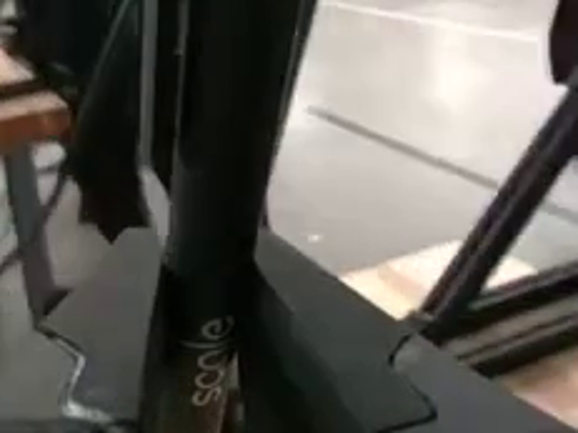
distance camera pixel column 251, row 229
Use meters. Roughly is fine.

Approx. 0.09 m.

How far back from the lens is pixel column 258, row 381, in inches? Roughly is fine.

Approx. 4 in.

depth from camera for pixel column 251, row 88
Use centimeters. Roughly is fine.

Approx. 8 cm.

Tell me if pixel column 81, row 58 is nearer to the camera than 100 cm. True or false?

False.

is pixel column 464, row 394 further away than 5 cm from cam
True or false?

True.

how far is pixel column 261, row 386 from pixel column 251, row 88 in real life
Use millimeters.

Approx. 33 mm.

